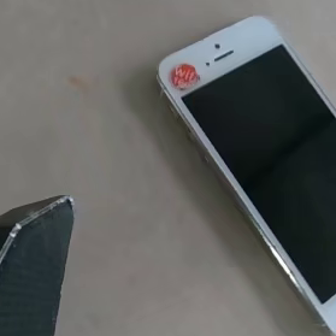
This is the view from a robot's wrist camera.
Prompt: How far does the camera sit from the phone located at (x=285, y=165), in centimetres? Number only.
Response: 17.6

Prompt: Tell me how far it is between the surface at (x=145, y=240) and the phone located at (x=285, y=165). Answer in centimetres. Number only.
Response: 5.9

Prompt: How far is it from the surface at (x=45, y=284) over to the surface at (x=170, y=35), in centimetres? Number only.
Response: 12.8

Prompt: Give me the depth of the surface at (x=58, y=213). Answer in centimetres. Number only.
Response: 9.2

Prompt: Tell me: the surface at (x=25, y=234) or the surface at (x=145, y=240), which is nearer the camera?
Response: surface at (x=25, y=234)

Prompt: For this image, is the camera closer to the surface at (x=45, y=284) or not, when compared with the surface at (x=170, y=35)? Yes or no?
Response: Yes.

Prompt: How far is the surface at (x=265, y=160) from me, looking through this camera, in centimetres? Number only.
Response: 17.5

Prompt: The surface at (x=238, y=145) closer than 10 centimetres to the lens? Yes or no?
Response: No.

